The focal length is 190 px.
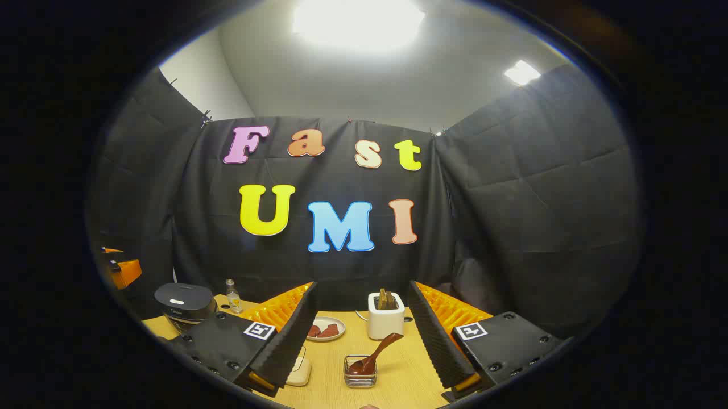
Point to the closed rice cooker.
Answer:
(183, 307)

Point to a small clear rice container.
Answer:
(359, 372)

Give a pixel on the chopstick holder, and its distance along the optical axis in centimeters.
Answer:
(385, 318), 49.0 centimeters

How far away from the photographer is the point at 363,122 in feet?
4.346

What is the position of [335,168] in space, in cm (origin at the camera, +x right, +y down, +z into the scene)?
(-18.4, -28.7, 112.6)

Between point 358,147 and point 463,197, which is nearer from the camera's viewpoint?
point 463,197

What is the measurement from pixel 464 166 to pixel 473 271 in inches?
29.83

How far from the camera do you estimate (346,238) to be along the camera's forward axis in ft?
3.353

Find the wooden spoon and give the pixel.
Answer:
(375, 355)

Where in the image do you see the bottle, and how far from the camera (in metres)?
(232,296), 0.544 metres

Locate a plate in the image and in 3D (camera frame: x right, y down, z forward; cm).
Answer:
[325,329], at (-15.2, 53.4, 54.6)

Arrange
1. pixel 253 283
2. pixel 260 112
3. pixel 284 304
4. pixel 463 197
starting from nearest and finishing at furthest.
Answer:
pixel 284 304, pixel 253 283, pixel 463 197, pixel 260 112

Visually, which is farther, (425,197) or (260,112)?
(260,112)

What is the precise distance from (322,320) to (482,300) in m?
0.839

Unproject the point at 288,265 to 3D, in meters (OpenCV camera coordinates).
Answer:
(-0.421, 0.357, 0.896)

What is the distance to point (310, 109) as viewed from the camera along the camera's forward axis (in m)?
2.714

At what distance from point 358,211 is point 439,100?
2478 mm

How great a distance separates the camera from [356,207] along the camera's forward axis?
108.1 centimetres

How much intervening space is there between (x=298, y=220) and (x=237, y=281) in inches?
22.50

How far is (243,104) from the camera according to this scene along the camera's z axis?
2233 millimetres

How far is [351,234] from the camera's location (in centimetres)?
103.4

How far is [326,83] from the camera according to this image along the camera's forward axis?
2.058 metres

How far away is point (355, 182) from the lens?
3.715 feet
